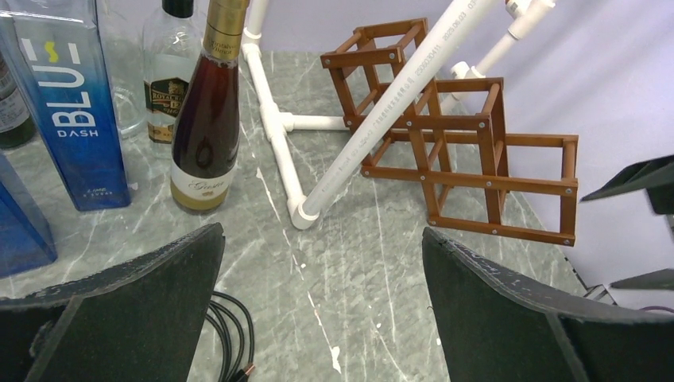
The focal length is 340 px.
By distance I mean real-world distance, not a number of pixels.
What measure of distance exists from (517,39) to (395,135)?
0.266 meters

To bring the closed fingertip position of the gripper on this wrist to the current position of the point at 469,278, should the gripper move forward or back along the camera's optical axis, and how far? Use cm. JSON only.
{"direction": "back", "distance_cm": 5.3}

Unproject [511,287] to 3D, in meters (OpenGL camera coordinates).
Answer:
(0.043, -0.023, -0.084)

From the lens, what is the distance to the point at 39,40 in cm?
23.2

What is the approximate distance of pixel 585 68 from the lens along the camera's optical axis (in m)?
0.711

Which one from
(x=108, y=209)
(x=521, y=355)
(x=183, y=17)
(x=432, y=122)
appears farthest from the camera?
(x=432, y=122)

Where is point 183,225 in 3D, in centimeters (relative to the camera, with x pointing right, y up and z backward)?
(-20.8, -4.4, -46.7)

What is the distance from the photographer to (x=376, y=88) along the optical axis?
637mm

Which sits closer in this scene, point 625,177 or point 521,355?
point 521,355

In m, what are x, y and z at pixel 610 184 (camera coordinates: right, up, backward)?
(0.293, 0.010, -0.363)

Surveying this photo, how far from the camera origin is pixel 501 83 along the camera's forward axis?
532 millimetres

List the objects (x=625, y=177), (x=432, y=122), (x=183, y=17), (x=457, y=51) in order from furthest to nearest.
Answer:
(x=457, y=51)
(x=432, y=122)
(x=625, y=177)
(x=183, y=17)

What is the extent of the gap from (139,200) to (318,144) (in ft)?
1.012

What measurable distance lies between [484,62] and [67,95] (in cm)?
62.7

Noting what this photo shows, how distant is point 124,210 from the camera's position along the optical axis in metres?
0.446

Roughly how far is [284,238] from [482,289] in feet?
1.465

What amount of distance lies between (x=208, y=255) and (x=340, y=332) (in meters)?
0.391

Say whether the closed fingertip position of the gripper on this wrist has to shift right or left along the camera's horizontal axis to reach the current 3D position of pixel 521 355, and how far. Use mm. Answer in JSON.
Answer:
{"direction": "right", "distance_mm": 44}

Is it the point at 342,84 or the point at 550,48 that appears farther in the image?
the point at 550,48

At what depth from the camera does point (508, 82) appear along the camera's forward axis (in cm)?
84.4

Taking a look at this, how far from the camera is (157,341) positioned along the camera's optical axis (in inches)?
3.75

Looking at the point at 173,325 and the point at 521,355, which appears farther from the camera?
the point at 173,325

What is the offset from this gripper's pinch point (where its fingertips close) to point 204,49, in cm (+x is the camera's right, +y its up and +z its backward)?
(-10.5, 13.9, -13.9)

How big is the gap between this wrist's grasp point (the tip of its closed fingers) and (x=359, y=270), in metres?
0.408

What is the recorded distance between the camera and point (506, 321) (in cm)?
7.6

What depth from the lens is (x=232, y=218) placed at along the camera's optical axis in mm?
500

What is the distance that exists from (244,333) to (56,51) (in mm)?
346
